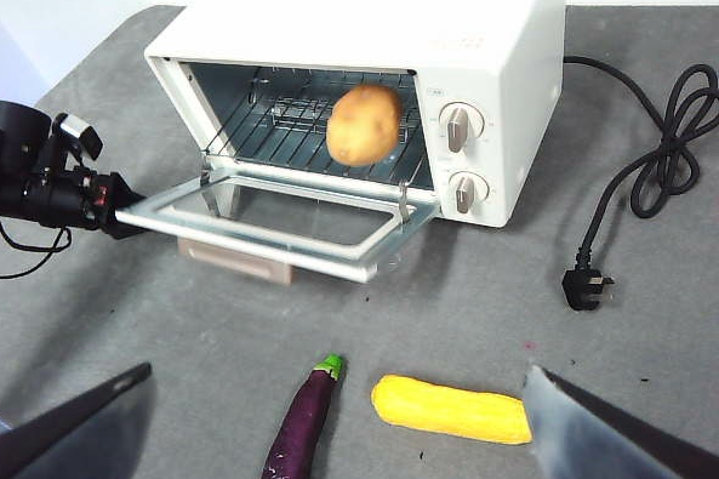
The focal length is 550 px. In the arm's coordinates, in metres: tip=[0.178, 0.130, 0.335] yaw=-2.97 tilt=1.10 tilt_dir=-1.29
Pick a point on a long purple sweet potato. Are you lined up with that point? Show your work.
Long purple sweet potato: pixel (296, 448)
Where the gripper would land if lowered vertically: below the image
Gap right in the image ≈ -0.094 m
Gap up in the image ≈ 0.110 m
Image right, in the arm's axes = (cos(yaw), sin(yaw)) = (cos(-2.97), sin(-2.97)) = (-0.985, -0.171)
Image up, in the arm's axes = (-sin(yaw), cos(yaw)) = (0.171, -0.985)
Move = gap right × image right + gap up × image up = -0.094 × (-0.985, -0.171) + 0.110 × (0.171, -0.985) = (0.111, -0.092) m
New position = tip + move = (0.178, 0.130) + (0.111, -0.092) = (0.289, 0.038) m
Distance to move = √(0.111² + (-0.092)²) = 0.144 m
Lined up (within 0.02 m)? 0.144 ≥ 0.02, so no
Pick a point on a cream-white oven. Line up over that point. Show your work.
Cream-white oven: pixel (489, 55)
Where the gripper would land if lowered vertically: below the image
Gap right in the image ≈ 0.088 m
Gap up in the image ≈ 0.313 m
Image right, in the arm's axes = (cos(yaw), sin(yaw)) = (cos(-2.97), sin(-2.97)) = (-0.985, -0.171)
Image up, in the arm's axes = (-sin(yaw), cos(yaw)) = (0.171, -0.985)
Move = gap right × image right + gap up × image up = 0.088 × (-0.985, -0.171) + 0.313 × (0.171, -0.985) = (-0.033, -0.323) m
New position = tip + move = (0.178, 0.130) + (-0.033, -0.323) = (0.145, -0.193) m
Distance to move = √((-0.033)² + (-0.323)²) = 0.325 m
Lined up before the move (within 0.02 m)? 0.325 ≥ 0.02, so no
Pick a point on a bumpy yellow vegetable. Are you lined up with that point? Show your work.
Bumpy yellow vegetable: pixel (452, 409)
Where the gripper would land if lowered vertically: below the image
Gap right in the image ≈ 0.031 m
Gap up in the image ≈ 0.128 m
Image right, in the arm's axes = (cos(yaw), sin(yaw)) = (cos(-2.97), sin(-2.97)) = (-0.985, -0.171)
Image up, in the arm's axes = (-sin(yaw), cos(yaw)) = (0.171, -0.985)
Move = gap right × image right + gap up × image up = 0.031 × (-0.985, -0.171) + 0.128 × (0.171, -0.985) = (-0.009, -0.131) m
New position = tip + move = (0.178, 0.130) + (-0.009, -0.131) = (0.169, -0.001) m
Distance to move = √((-0.009)² + (-0.131)²) = 0.131 m
Lined up (within 0.02 m)? 0.131 ≥ 0.02, so no
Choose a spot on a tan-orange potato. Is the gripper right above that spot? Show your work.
Tan-orange potato: pixel (364, 124)
Where the gripper would land if lowered vertically: below the image
Gap right in the image ≈ -0.014 m
Gap up in the image ≈ 0.352 m
Image right, in the arm's axes = (cos(yaw), sin(yaw)) = (cos(-2.97), sin(-2.97)) = (-0.985, -0.171)
Image up, in the arm's axes = (-sin(yaw), cos(yaw)) = (0.171, -0.985)
Move = gap right × image right + gap up × image up = -0.014 × (-0.985, -0.171) + 0.352 × (0.171, -0.985) = (0.074, -0.344) m
New position = tip + move = (0.178, 0.130) + (0.074, -0.344) = (0.252, -0.214) m
Distance to move = √(0.074² + (-0.344)²) = 0.352 m
Lined up (within 0.02 m)? 0.352 ≥ 0.02, so no
